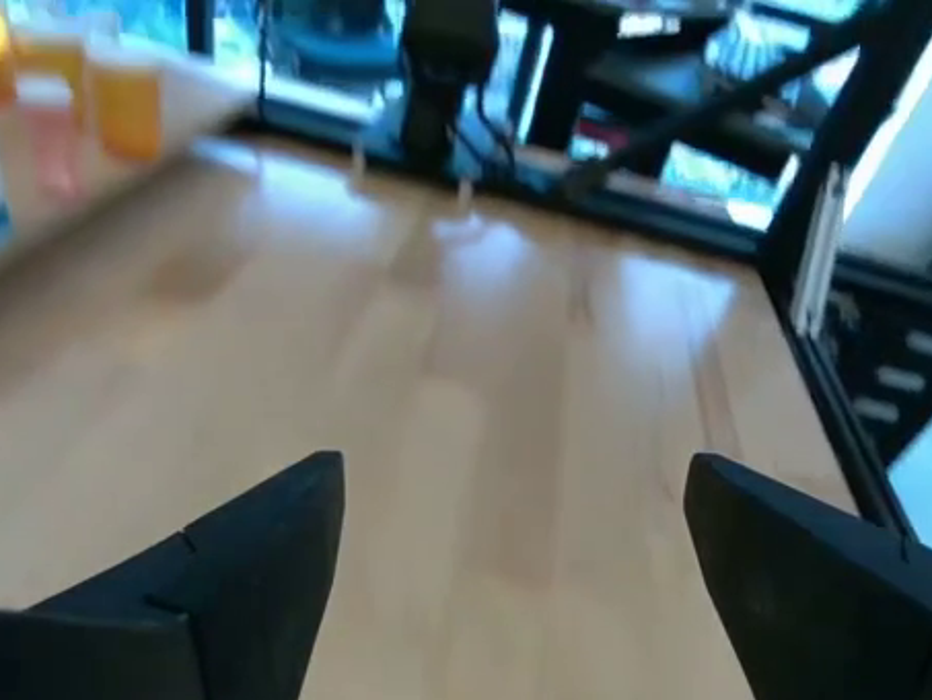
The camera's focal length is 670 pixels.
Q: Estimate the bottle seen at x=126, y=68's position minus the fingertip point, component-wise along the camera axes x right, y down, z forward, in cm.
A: [-21.9, -21.5, 31.1]
